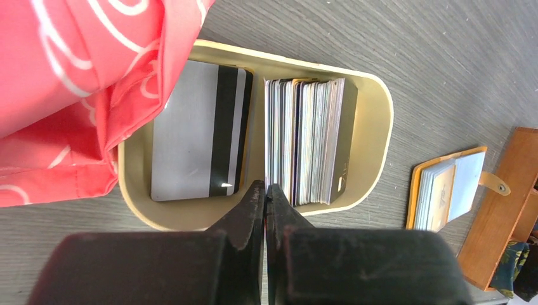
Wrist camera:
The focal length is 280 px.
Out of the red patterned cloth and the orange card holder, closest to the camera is the red patterned cloth.
